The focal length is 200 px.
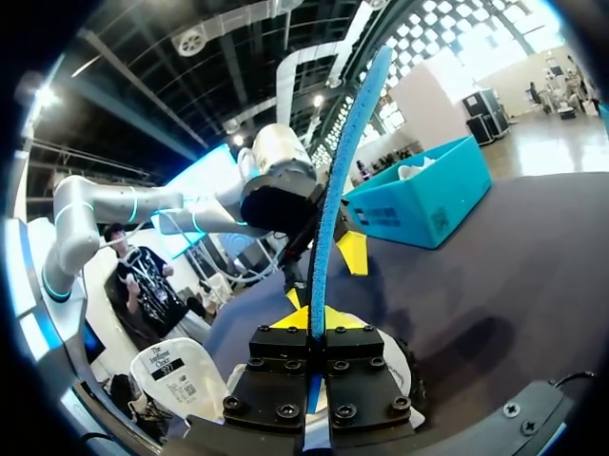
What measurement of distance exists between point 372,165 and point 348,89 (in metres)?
3.139

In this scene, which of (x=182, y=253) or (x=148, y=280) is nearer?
(x=148, y=280)

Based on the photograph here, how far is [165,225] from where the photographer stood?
49.1 centimetres

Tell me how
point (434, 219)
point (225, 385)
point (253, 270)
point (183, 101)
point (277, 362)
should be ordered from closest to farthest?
point (277, 362)
point (225, 385)
point (434, 219)
point (253, 270)
point (183, 101)

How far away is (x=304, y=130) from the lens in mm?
7519

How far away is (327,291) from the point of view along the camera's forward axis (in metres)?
0.440

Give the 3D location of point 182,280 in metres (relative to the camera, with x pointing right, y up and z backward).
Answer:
(-2.711, -0.945, -3.260)

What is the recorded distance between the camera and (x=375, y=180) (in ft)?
2.208

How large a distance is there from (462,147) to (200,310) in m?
3.819

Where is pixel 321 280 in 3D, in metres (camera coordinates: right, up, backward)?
(0.001, -0.020, -0.082)

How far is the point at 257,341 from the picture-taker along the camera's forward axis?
0.073m

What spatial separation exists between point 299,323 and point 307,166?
0.841 ft

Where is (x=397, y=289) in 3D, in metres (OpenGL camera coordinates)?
(0.129, -0.091, -0.300)

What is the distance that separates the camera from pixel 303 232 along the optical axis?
26.0cm

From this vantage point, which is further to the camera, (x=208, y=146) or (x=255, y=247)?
(x=208, y=146)

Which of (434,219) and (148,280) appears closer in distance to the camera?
(434,219)

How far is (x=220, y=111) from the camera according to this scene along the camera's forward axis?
4535mm

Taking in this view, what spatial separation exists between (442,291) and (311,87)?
732.9 centimetres

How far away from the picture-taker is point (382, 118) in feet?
20.203

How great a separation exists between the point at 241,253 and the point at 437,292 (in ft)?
8.176

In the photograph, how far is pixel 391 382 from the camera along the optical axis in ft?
0.178

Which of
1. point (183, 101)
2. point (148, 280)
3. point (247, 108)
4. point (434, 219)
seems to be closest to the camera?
point (434, 219)

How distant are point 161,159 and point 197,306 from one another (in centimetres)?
450.1
